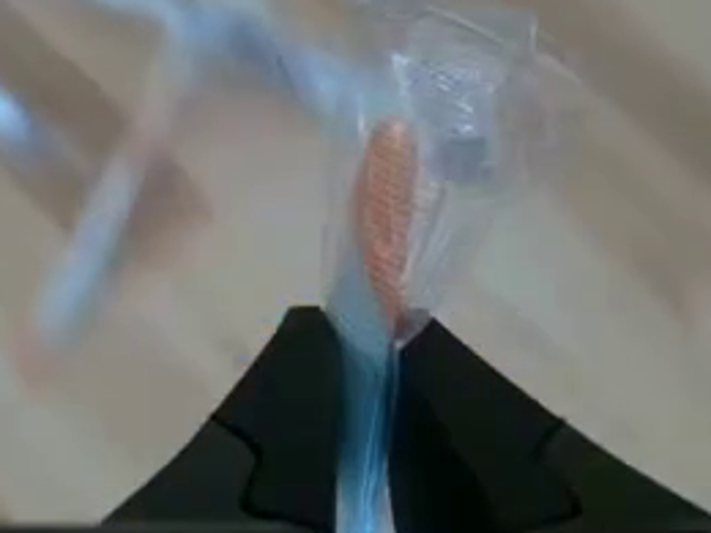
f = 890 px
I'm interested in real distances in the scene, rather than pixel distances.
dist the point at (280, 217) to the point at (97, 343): 0.077 metres
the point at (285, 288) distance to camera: 0.311 metres
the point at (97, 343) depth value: 0.298 metres
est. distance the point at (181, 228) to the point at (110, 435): 0.075 metres
